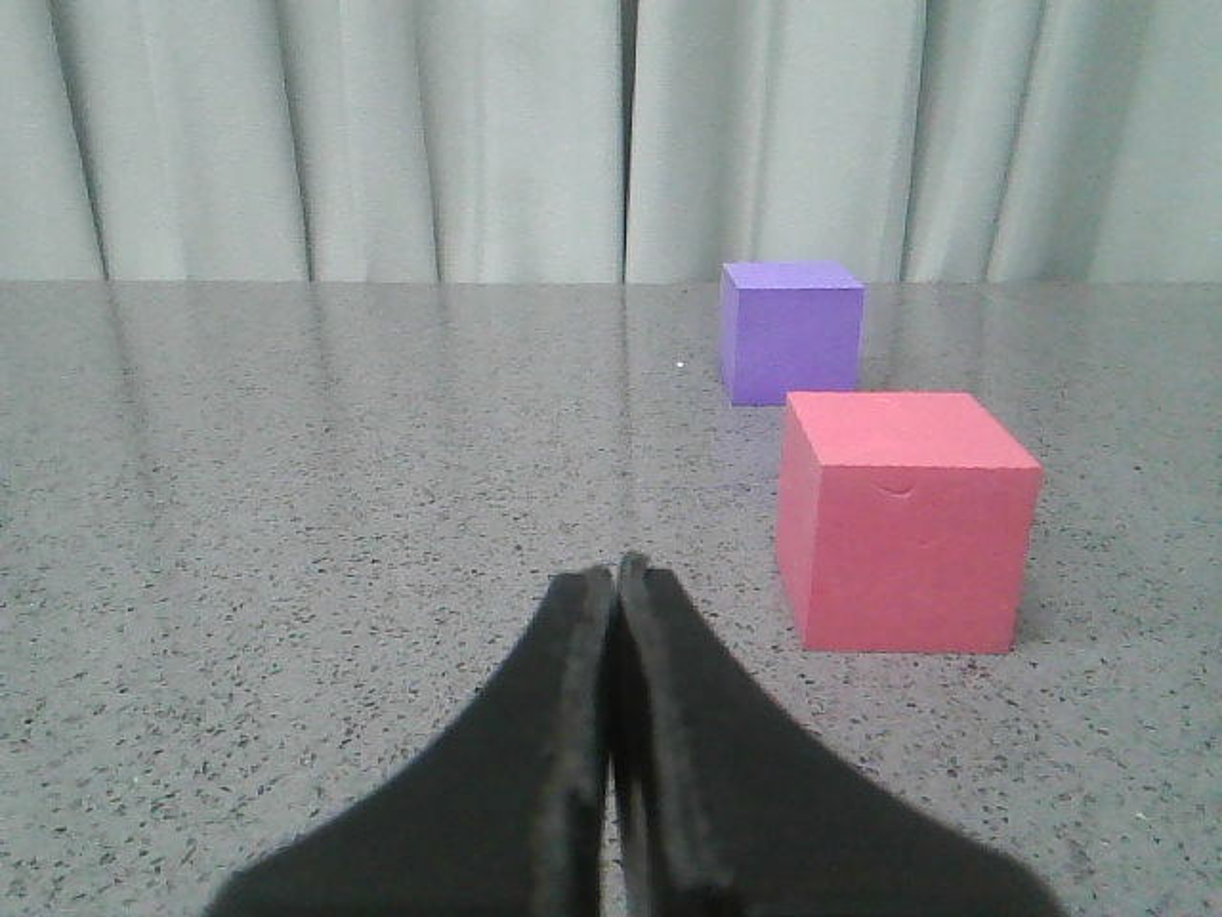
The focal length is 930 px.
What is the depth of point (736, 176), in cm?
72.3
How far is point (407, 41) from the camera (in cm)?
67.2
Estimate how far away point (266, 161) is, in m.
0.69
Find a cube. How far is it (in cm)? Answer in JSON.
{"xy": [909, 491], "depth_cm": 25.6}
